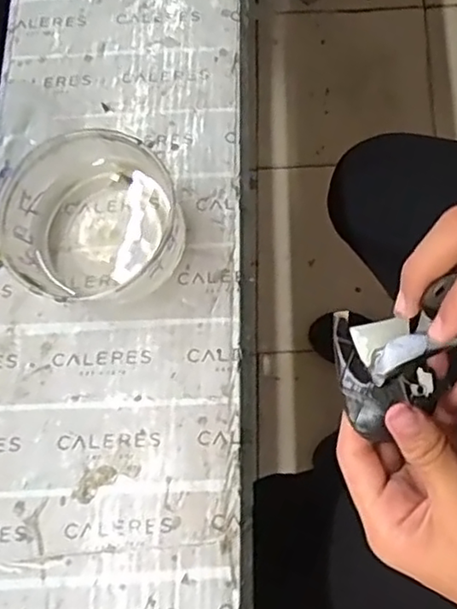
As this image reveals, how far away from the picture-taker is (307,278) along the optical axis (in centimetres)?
132.8

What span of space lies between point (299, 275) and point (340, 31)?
24.54 inches

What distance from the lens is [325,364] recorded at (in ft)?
4.285

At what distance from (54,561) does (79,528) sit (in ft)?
0.079

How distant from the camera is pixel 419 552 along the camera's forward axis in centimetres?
30.3

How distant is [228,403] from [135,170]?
0.185 meters

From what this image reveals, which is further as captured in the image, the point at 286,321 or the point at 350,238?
the point at 286,321

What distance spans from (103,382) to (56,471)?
0.064 metres

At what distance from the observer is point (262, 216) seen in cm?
136.0

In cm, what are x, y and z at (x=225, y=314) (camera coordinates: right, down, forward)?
(0.2, 0.4, 47.5)

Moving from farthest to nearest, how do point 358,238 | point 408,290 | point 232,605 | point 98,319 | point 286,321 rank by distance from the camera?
point 286,321 → point 358,238 → point 98,319 → point 232,605 → point 408,290

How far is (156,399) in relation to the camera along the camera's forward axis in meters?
0.473

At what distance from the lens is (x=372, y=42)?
4.683 feet

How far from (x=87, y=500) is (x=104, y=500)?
0.012 metres

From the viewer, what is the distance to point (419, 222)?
65.7cm

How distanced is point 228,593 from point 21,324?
0.236 meters

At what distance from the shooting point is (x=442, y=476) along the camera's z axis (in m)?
0.293

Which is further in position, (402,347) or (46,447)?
(46,447)

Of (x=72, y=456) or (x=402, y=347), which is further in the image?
(x=72, y=456)

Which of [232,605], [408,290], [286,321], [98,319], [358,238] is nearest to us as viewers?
[408,290]

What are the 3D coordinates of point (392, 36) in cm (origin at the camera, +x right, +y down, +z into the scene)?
(39.4, -65.0, 141.6)

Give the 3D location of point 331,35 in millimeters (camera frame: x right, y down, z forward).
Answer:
(249, -655, 1448)

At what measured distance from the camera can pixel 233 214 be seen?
1.605ft
